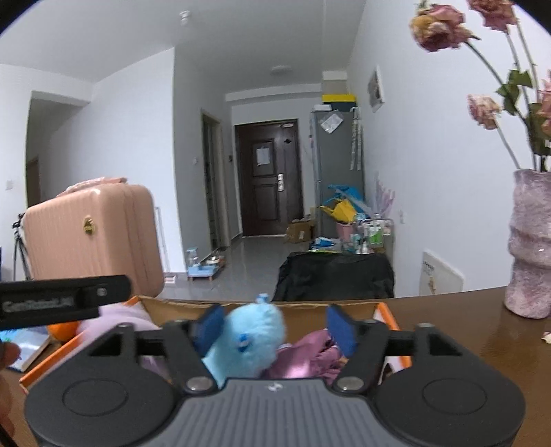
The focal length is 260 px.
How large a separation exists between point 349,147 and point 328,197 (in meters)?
0.618

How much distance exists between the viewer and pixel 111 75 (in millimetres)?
2202

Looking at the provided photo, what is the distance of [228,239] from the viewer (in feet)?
12.835

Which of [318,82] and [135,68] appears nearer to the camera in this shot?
[135,68]

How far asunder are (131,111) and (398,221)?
2.957 m

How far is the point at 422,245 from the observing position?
4.116ft

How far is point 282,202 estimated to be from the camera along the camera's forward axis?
462.0 cm

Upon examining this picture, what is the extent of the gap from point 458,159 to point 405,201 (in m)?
0.704

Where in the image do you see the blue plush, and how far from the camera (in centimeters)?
(251, 340), 11.7 centimeters

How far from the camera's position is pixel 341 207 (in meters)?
2.444

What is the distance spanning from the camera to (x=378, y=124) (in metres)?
1.858

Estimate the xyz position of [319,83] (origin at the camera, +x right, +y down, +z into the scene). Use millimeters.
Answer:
(716, -2761, 3592)

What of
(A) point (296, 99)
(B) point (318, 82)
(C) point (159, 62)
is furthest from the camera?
(A) point (296, 99)

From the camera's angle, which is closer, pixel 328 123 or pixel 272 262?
pixel 328 123

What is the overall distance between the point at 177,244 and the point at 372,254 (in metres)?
2.186

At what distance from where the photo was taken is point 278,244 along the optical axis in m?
4.184

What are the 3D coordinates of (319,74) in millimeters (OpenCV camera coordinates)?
(660, -2672, 3246)

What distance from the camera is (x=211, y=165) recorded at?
364.4 centimetres
